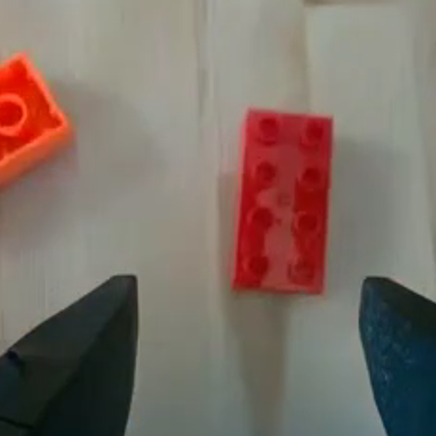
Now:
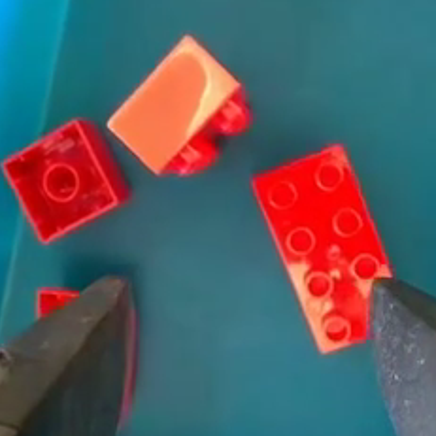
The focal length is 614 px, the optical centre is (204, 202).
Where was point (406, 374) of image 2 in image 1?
on the gripper
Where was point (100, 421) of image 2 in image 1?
on the gripper
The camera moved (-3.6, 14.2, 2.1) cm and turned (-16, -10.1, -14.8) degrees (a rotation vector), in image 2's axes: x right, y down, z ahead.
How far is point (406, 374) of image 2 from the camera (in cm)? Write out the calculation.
Same point in image 1: it moves with the camera, so can't triangulate
Depth by eye ≈ 9.2 cm
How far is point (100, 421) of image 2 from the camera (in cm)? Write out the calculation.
Same point in image 1: it moves with the camera, so can't triangulate
Depth by eye ≈ 8.6 cm
